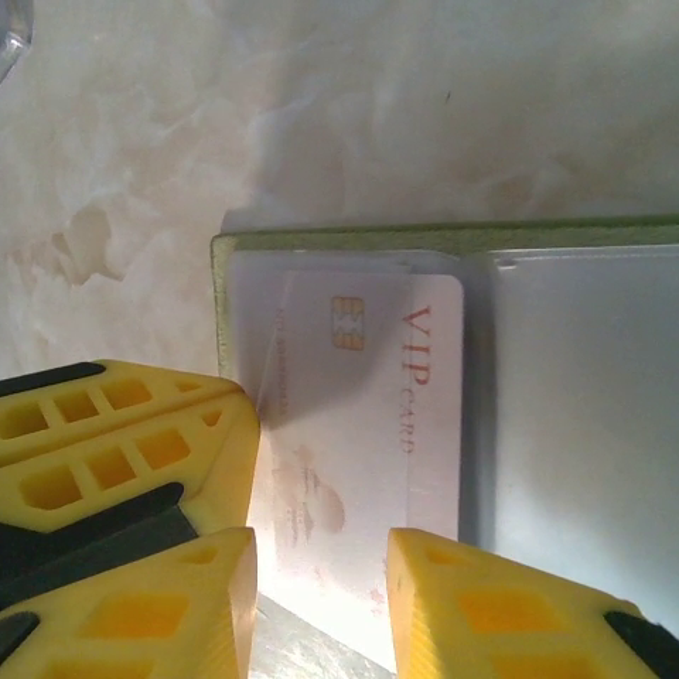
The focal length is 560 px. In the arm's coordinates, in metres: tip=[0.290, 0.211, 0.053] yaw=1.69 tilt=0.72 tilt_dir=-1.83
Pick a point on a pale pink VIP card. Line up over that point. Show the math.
Pale pink VIP card: at (362, 426)
Going straight down, the gripper lands at: (421, 485)
Offset right in the picture ≈ -0.015 m
Offset up in the picture ≈ 0.010 m
Picture right, in the arm's axes = (cos(yaw), sin(yaw)) = (cos(1.69), sin(1.69)) = (-0.119, 0.993)
Picture up, in the arm's axes = (-sin(yaw), cos(yaw)) = (-0.993, -0.119)
Move = offset right × picture right + offset up × picture up = -0.015 × (-0.119, 0.993) + 0.010 × (-0.993, -0.119) = (-0.008, -0.016) m
Goal = tip + move = (0.290, 0.211) + (-0.008, -0.016) = (0.282, 0.195) m
Distance to move = √((-0.008)² + (-0.016)²) = 0.018 m
Lined up before moving (within 0.02 m)? 0.018 < 0.02, so yes
